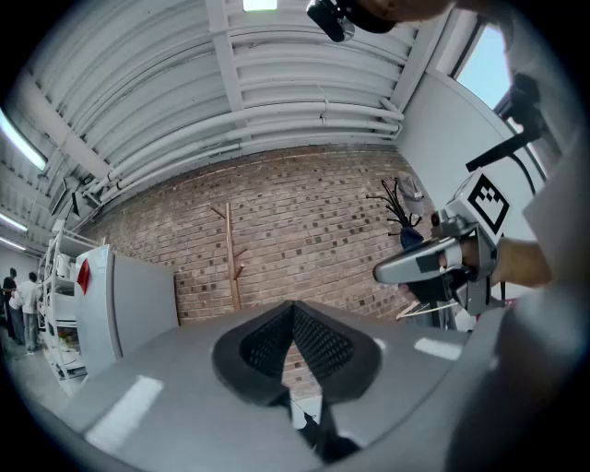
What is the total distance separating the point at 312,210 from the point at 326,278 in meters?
0.526

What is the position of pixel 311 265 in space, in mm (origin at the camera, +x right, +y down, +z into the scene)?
(117, 215, 939)

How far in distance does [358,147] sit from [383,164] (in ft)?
1.194

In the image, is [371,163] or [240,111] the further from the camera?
[371,163]

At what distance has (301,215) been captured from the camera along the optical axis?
1.060 metres

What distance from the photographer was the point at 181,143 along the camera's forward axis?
0.944m

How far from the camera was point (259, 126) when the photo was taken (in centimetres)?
101.7

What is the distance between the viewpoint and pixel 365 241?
3.305 ft

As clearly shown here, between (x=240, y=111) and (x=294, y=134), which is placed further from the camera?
(x=294, y=134)

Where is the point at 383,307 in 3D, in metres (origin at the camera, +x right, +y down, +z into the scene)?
(0.662, 0.536, 0.850)

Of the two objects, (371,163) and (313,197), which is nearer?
(313,197)

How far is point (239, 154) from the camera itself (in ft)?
4.181

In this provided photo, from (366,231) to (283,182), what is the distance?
80.4 centimetres

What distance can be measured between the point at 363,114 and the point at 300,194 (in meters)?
1.170

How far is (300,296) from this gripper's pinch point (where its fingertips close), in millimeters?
842

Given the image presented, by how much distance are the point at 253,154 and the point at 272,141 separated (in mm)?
242

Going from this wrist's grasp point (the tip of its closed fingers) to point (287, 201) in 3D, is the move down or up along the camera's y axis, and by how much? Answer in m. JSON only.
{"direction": "up", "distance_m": 0.324}

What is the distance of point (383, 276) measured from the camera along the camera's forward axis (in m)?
0.139

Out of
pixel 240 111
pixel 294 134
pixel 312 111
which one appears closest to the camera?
pixel 240 111

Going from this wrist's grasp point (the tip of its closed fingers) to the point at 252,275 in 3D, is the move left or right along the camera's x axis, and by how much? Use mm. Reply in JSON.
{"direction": "left", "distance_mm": 295}

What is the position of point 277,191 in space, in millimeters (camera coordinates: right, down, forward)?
(-136, -367, 1127)

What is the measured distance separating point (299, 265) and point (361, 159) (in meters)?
1.319

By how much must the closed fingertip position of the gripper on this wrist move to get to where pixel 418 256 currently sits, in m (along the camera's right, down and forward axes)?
(0.123, -0.030, 0.006)

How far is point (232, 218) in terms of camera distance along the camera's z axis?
3.404ft

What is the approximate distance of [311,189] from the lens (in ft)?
3.750

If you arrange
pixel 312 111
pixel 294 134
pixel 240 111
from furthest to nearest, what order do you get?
pixel 294 134
pixel 312 111
pixel 240 111

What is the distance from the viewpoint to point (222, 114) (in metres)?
0.842
